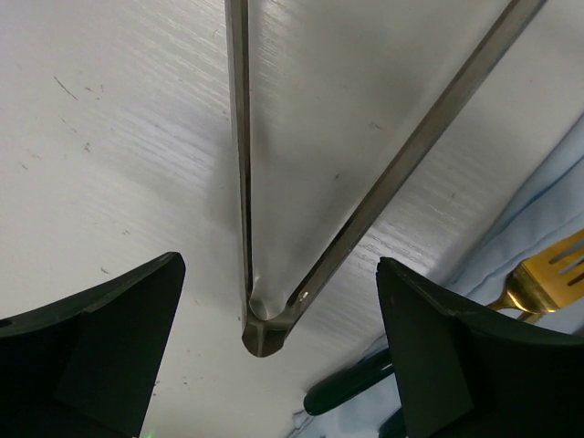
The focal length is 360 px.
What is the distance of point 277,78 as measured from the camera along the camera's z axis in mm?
135

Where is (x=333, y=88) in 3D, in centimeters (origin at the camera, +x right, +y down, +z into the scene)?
(1.6, -5.0, 13.5)

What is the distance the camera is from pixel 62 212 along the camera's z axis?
0.173 meters

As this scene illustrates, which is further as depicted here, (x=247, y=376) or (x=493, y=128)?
(x=247, y=376)

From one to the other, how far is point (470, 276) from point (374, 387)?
0.302 ft

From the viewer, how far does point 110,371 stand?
0.094 metres

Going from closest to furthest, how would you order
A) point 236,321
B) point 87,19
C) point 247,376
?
1. point 87,19
2. point 236,321
3. point 247,376

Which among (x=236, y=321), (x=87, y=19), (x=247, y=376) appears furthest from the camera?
(x=247, y=376)

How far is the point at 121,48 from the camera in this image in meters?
0.134

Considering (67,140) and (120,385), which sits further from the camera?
(67,140)

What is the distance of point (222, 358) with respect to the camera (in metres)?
0.215

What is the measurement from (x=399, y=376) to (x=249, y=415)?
16.0 cm

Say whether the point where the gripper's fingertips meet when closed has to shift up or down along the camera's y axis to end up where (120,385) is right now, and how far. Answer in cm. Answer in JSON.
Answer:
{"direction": "down", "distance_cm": 2.9}

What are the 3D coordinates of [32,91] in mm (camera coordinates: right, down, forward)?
(-106, -53, 145)

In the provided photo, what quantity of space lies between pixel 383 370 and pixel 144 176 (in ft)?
0.514

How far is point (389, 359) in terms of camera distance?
0.191 meters

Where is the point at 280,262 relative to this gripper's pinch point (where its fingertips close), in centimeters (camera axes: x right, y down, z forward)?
(0.0, 0.3, 2.6)

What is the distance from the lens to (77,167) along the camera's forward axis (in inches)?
6.30

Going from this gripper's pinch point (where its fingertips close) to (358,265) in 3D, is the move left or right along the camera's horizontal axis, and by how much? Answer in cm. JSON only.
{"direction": "right", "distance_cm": 3.8}

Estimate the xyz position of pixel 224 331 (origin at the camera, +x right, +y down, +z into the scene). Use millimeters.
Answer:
(-38, 62, 203)

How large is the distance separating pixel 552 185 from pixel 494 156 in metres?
0.025

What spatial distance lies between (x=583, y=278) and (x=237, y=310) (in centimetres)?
16.0

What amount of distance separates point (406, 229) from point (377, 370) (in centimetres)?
8.4

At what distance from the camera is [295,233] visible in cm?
16.7

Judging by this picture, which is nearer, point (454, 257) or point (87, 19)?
point (87, 19)

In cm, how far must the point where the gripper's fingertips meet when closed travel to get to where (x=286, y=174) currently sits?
3.7

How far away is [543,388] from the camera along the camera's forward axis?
0.054 metres
